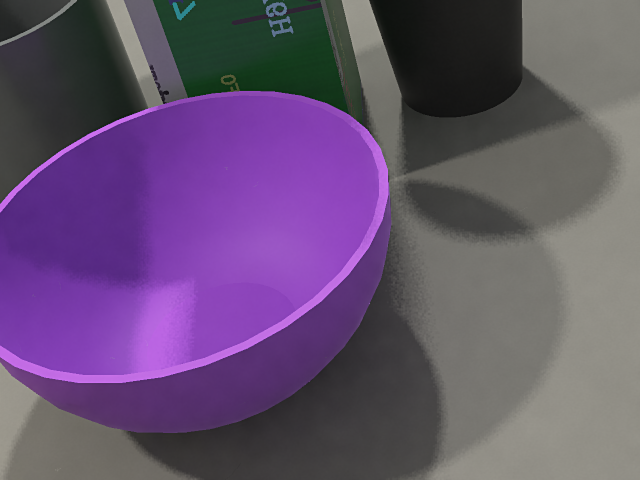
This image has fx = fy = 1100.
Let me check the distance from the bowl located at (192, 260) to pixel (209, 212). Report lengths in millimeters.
20 mm
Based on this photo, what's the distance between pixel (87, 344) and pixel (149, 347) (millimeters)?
22 mm
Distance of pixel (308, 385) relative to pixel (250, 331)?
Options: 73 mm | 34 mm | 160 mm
34 mm
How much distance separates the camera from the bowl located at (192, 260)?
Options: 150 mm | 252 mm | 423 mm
423 mm
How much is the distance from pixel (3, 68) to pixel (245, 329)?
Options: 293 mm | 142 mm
142 mm
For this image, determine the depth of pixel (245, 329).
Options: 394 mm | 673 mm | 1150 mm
394 mm
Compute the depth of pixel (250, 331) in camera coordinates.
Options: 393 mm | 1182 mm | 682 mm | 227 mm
393 mm
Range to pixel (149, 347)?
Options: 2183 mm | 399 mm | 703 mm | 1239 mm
399 mm
